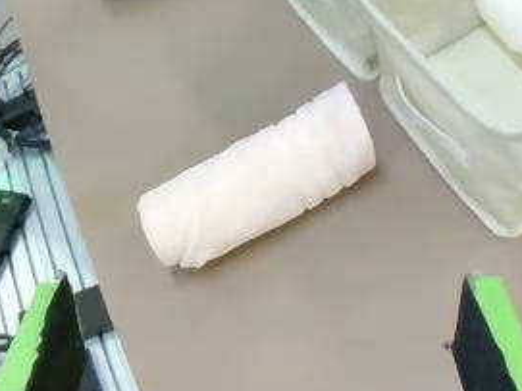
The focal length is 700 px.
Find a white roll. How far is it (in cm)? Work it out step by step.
Location: (276, 174)
Edge pixels: (150, 245), (364, 123)
Apparent size = √((364 − 150)² + (245 − 123)²) = 246 px
Actual size ≈ 21.1 cm
Depth = focal length × actual size / apparent size = 700 × 21.1 / 246 = 60.0 cm
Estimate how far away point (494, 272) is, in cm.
54.7
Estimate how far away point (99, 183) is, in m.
0.732
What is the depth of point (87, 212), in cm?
71.3
